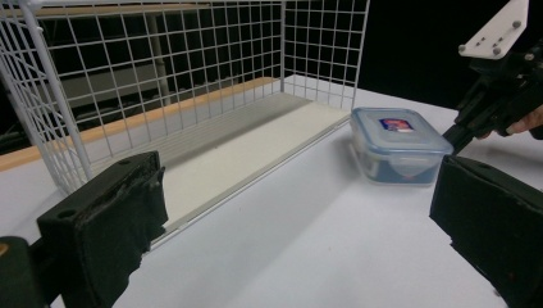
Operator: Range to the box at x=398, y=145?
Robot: 298 mm
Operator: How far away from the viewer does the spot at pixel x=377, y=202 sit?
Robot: 297 mm
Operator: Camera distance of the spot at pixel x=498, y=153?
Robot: 388 mm
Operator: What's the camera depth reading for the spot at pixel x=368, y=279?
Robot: 218 mm
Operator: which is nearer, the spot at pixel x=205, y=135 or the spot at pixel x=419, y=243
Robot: The spot at pixel x=419, y=243
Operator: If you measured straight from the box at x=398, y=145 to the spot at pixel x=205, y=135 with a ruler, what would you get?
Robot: 251 mm
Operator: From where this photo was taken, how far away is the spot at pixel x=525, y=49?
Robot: 277 mm
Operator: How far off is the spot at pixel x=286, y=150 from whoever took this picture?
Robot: 361 mm
